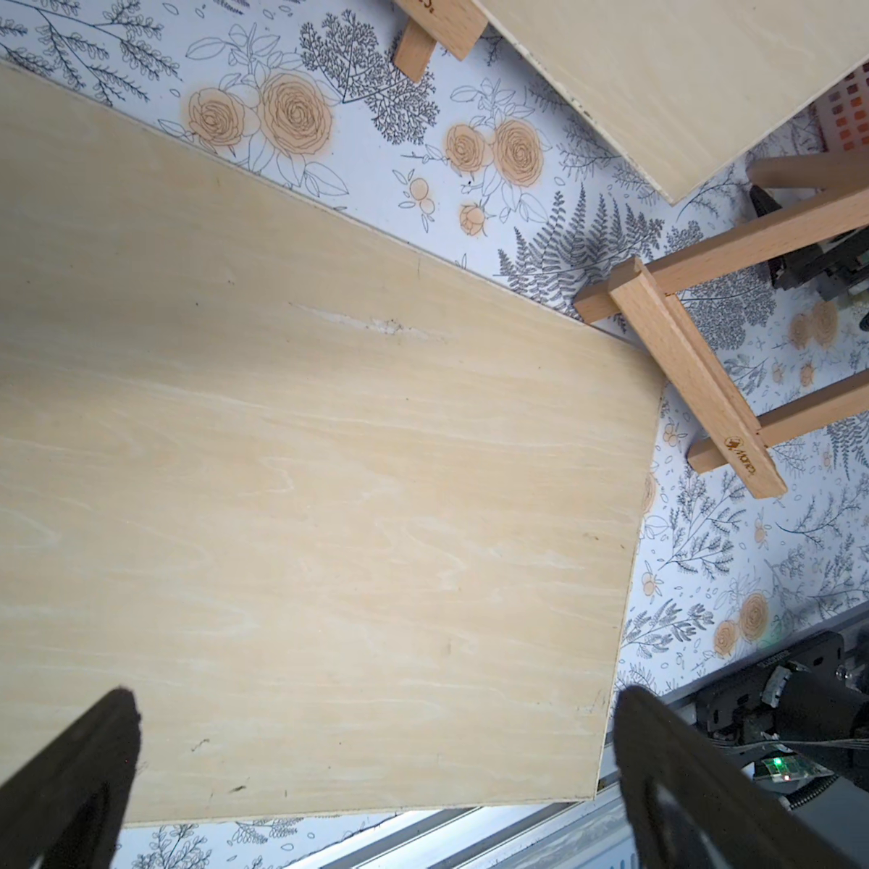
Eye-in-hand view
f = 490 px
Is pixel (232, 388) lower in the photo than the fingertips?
no
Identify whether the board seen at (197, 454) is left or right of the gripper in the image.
left
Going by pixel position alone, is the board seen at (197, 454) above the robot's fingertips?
yes
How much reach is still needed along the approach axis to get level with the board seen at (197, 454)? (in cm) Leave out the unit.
14.6
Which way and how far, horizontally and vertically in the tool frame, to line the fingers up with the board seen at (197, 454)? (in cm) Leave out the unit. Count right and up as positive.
(-8.5, -2.9)
